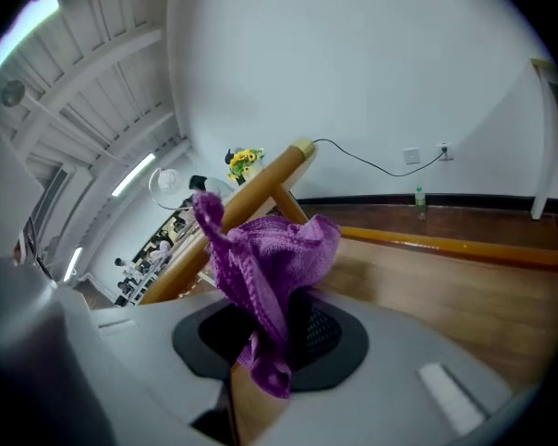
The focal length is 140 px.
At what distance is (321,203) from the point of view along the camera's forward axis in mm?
1473

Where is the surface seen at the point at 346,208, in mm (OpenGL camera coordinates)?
(614, 131, -1179)

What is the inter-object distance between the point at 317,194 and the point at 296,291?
141.9cm

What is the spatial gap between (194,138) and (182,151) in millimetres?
841

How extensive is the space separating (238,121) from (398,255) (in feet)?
5.36

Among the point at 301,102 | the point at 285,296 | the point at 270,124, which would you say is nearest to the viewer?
the point at 285,296

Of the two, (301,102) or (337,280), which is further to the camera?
(301,102)

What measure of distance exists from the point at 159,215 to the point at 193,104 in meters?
2.73

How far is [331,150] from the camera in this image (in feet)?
2.97

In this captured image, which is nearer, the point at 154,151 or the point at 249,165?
the point at 249,165

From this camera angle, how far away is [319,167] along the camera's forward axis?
111.3 cm

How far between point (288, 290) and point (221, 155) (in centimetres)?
253.9

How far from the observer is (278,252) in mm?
86

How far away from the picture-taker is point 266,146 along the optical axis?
130.1cm

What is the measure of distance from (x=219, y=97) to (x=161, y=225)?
3.22 metres

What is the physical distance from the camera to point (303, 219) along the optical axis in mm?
168

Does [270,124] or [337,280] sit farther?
[270,124]

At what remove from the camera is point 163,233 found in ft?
7.22

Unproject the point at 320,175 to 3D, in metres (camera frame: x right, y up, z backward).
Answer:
(0.372, 0.423, -1.184)

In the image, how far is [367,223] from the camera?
936 millimetres

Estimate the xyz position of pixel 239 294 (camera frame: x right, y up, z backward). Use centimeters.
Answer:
(-2.3, -4.3, -7.6)

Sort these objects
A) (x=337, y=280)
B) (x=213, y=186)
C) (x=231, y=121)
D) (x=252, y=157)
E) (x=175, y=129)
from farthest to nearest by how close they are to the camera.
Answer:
(x=175, y=129) > (x=213, y=186) > (x=231, y=121) > (x=252, y=157) > (x=337, y=280)

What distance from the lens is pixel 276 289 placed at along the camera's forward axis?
87mm
